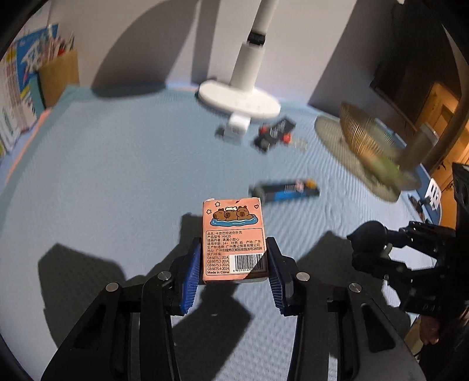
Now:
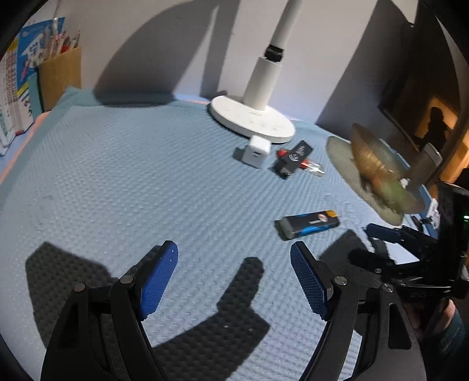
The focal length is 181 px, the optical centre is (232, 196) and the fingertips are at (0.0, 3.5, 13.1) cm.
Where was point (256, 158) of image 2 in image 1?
[235, 134]
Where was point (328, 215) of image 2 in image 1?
[307, 186]
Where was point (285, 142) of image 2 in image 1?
[268, 121]
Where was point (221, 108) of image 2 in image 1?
[209, 92]
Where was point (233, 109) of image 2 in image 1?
[220, 92]
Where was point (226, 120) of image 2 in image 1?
[213, 103]
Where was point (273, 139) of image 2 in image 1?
[256, 118]
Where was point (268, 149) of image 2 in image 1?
[247, 126]
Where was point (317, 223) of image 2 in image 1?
[292, 188]
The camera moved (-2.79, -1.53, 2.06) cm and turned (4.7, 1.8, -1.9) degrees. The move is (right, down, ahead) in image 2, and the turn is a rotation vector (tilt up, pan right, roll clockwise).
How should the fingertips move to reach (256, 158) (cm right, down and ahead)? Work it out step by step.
In image 1: (235, 134)
Lens distortion: small
Corrected for the turn = (235, 134) rotated by (-4.7, -1.8, 1.9) degrees = (231, 150)
Disparity in x = 231 - 256 = -25 px
Pixels from centre = 231 - 232 = -1 px
Depth = (focal length * move right - pixels from centre * move ahead) / disparity = (181 * (-2.79) - (-1) * 2.06) / (-25) = (-504.99 - (-2.06)) / (-25) = -502.93 / (-25) = 20.1 cm
Right of the camera = (x - centre x) * depth / focal length = (256 - 232) * 20.1 / 181 = 2.7 cm
Down from the camera = (y - centre y) * depth / focal length = (158 - 196) * 20.1 / 181 = -4.2 cm
From the fingertips = (right, down, depth) - fingertips = (2.7, -4.2, 20.1) - (0.0, 3.5, 13.1) = (2.7, -7.7, 7.0) cm
Between the fingers? no
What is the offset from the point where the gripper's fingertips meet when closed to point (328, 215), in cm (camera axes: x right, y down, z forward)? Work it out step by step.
In image 1: (307, 186)
Lens distortion: too large to triangulate
Depth by eye ≈ 18.4 cm
Right of the camera ≈ 10.9 cm
Down from the camera ≈ 2.2 cm
From the fingertips = (right, down, depth) - fingertips = (10.9, 2.2, 18.4) - (0.0, 3.5, 13.1) = (10.9, -1.3, 5.3) cm
Between the fingers? no
